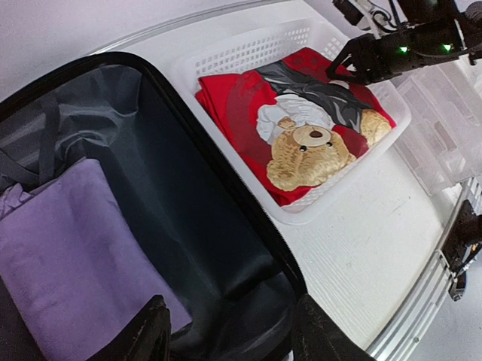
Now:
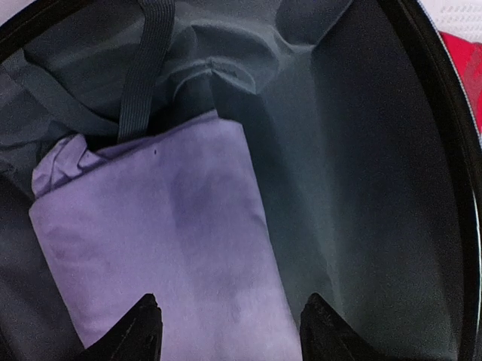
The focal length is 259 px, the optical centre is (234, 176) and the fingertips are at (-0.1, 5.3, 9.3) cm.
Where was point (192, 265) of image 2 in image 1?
[85, 242]
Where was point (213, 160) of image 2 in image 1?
[85, 178]
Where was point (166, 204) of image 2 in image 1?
[68, 210]
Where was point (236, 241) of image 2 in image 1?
[103, 216]
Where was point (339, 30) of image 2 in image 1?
[142, 103]
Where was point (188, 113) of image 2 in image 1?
[72, 162]
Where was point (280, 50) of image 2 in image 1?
[117, 119]
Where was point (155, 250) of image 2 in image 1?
[65, 240]
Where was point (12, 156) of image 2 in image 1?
out of view
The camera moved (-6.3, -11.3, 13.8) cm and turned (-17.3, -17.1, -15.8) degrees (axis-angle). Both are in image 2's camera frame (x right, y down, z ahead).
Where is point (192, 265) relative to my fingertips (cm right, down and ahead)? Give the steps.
In image 1: (85, 242)
Lens distortion: large, but it has little effect on this depth
Corrected for the turn = (85, 242) rotated by (17.3, 17.1, 15.8) degrees = (175, 132)
Parallax in y = 132 − 265 = -133 px
Pixels from centre = 132 − 176 = -44 px
Depth = (focal length × move down − pixels from centre × move ahead) / parallax = (259 × (-11.3) − (-44) × 13.8) / (-133) = (-2926.7 − (-607.2)) / (-133) = -2319.5 / (-133) = 17.4 cm
Right of the camera ≈ -3.0 cm
Down from the camera ≈ 6.3 cm
Offset = (right, down, depth) − fingertips = (-3.0, 6.3, 17.4) − (-0.1, 5.3, 9.3) = (-2.9, 1.0, 8.1) cm
Is that point where the fingertips would close? no
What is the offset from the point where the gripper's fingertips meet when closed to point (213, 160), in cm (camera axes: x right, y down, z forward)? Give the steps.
In image 1: (85, 178)
Lens distortion: too large to triangulate
Estimated depth ≈ 16.2 cm
Right of the camera = (x − centre x) × depth / focal length = (213 − 234) × 16.2 / 259 = -1.3 cm
Down from the camera = (y − centre y) × depth / focal length = (160 − 176) × 16.2 / 259 = -1.0 cm
Offset = (right, down, depth) − fingertips = (-1.3, -1.0, 16.2) − (-0.1, 5.3, 9.3) = (-1.2, -6.3, 6.9) cm
Is that point where the fingertips would close? no
